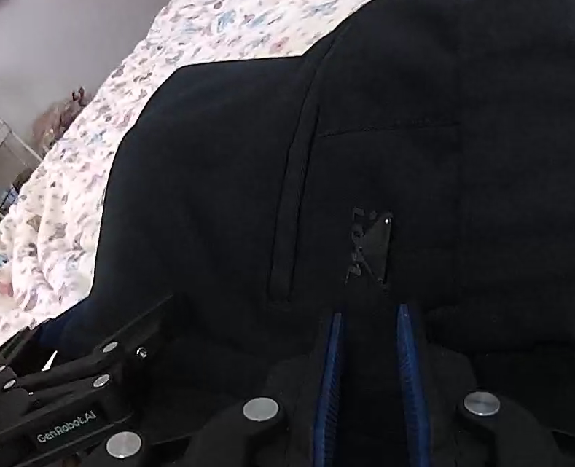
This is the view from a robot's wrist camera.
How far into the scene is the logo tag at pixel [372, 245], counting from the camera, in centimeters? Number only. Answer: 13.4
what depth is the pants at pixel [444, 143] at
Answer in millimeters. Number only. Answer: 124
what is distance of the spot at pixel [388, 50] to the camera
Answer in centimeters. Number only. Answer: 15.0
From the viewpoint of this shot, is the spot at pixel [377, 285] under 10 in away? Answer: Yes
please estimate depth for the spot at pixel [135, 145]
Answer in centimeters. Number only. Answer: 25.8
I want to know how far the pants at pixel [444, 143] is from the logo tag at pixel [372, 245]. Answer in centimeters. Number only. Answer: 3.8
